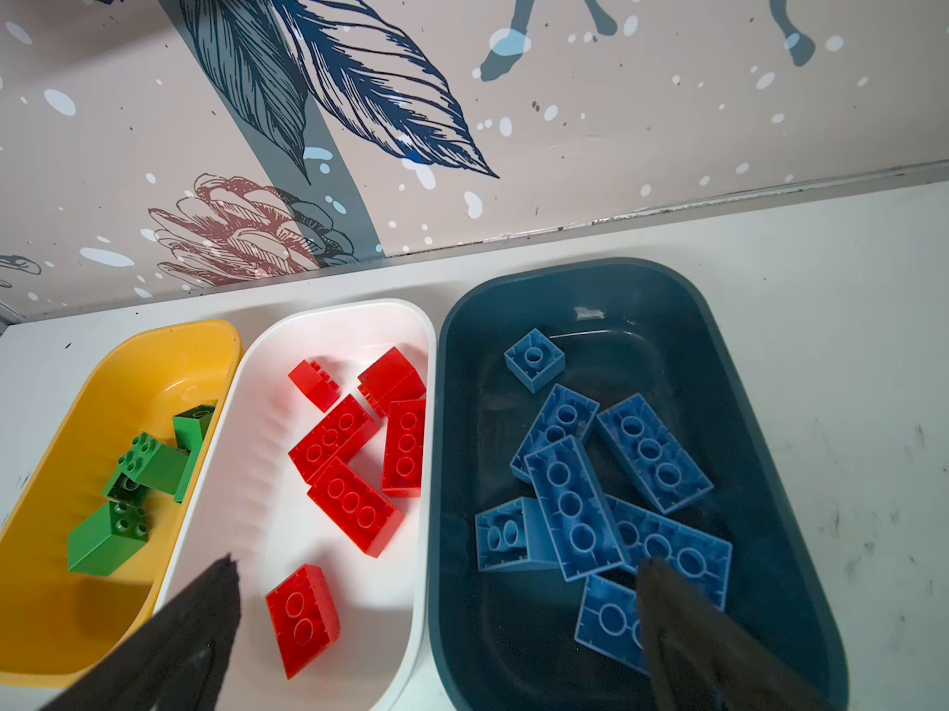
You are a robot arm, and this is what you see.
If someone accidentally deleted half the image and the part of the dark teal plastic tub at pixel column 627, row 319 survived, which half went, right or left?
Answer: left
Is 'go left' good advice for getting the gripper to the small blue plastic studded brick at pixel column 537, row 361, judging by the camera view?
Answer: no
If the robot was trying to centre the blue oblong lego at pixel column 659, row 465, did its aim overshoot to the left?
Answer: yes
If a hook dragged the blue oblong lego at pixel column 659, row 465 horizontally until it lined up with the picture's centre, would it move right or left?
Answer: left
